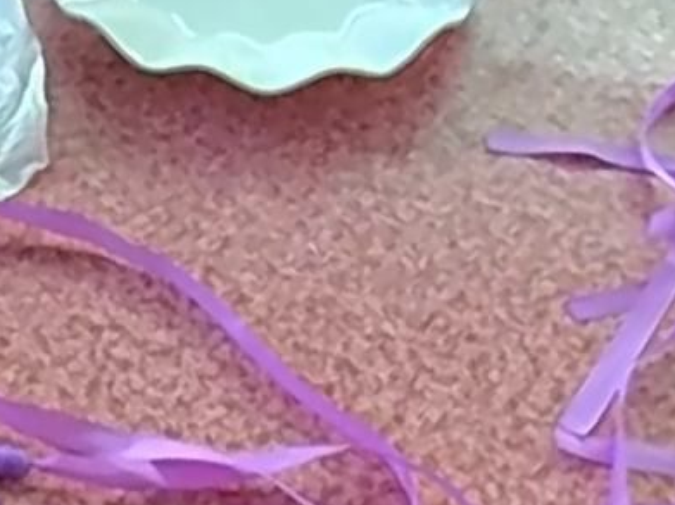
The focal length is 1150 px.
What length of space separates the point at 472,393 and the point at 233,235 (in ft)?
0.33

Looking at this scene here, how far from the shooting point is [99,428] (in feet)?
1.17

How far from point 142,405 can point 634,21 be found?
277 mm

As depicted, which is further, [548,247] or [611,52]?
[611,52]

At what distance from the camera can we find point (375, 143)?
443mm

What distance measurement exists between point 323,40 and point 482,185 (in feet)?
0.28

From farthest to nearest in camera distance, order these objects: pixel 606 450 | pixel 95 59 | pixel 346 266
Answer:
pixel 95 59 → pixel 346 266 → pixel 606 450

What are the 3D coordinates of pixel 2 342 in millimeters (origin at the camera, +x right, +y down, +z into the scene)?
(-110, 29, 375)

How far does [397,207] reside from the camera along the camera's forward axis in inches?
16.71

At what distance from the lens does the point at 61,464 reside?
348 millimetres

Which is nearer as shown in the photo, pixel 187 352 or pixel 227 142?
pixel 187 352

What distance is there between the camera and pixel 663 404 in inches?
15.12

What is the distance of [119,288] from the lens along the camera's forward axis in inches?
15.38

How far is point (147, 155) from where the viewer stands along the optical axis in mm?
428

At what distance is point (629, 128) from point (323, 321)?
15.6 centimetres

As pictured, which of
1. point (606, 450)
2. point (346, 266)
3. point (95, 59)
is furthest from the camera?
point (95, 59)

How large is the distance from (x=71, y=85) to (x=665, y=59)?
0.24 metres

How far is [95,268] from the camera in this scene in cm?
39.6

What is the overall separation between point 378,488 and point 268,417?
4.1 centimetres

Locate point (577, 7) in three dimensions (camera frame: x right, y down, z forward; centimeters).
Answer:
(10.4, -10.7, 50.3)

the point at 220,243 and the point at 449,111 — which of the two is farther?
the point at 449,111

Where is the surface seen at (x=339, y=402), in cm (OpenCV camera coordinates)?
(0.0, 4.8, 37.3)

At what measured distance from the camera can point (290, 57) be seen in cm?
44.4
